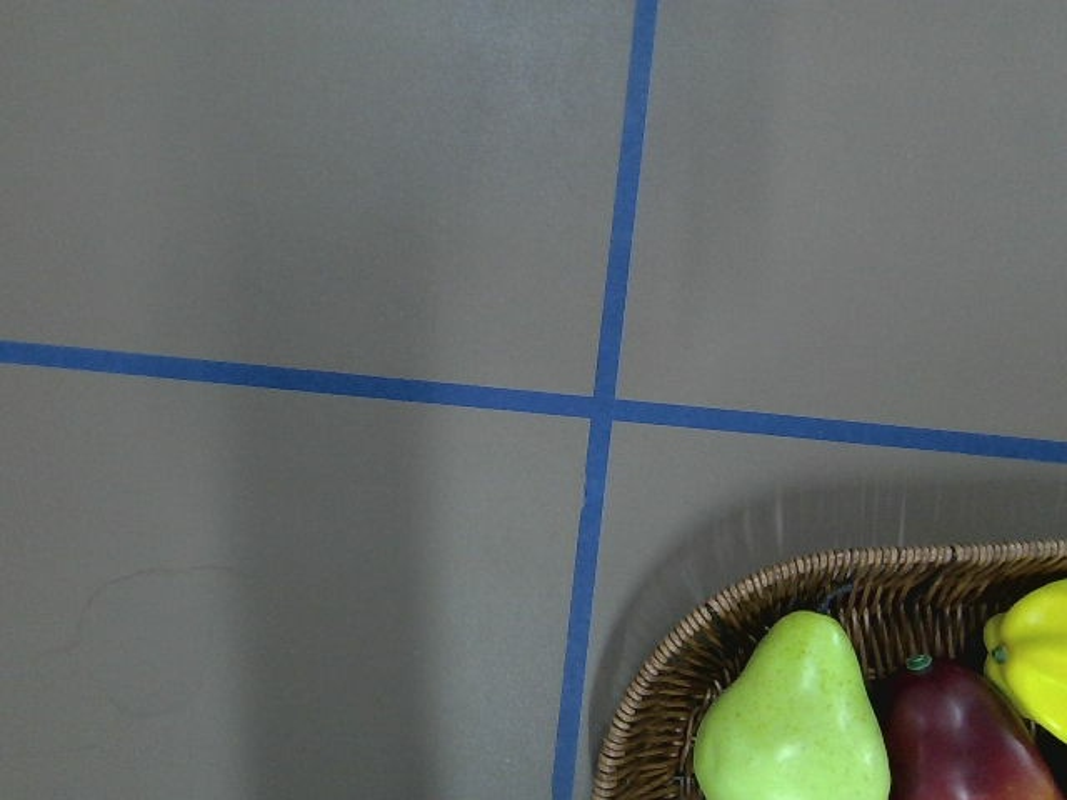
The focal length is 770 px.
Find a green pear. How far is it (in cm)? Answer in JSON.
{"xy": [791, 732], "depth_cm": 28.5}
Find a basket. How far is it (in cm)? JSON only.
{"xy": [917, 599], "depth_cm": 34.4}
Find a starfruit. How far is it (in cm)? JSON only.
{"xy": [1024, 637], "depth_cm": 31.5}
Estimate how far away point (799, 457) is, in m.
0.35
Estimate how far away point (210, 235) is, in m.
0.35
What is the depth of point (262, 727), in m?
0.36
